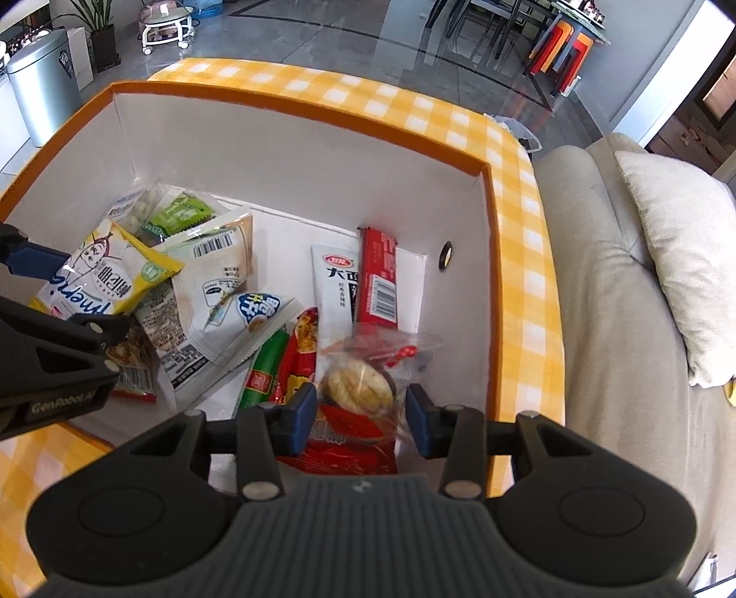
The direct distance between the red bar at (378, 284) and point (76, 245) works out to 9.7 in.
Of the round pastry at (357, 382) and point (76, 245), the lower depth value goes to the round pastry at (357, 382).
The depth of the beige sofa at (612, 284) is 16.5 in.
Checking the red bar at (378, 284) against the yellow checked cloth at (377, 99), the farther from the camera turns out to be the yellow checked cloth.
Between point (444, 181) and point (514, 215), the one that comes first in depth is point (444, 181).
From the lens, point (552, 269) is about 13.5 in away.
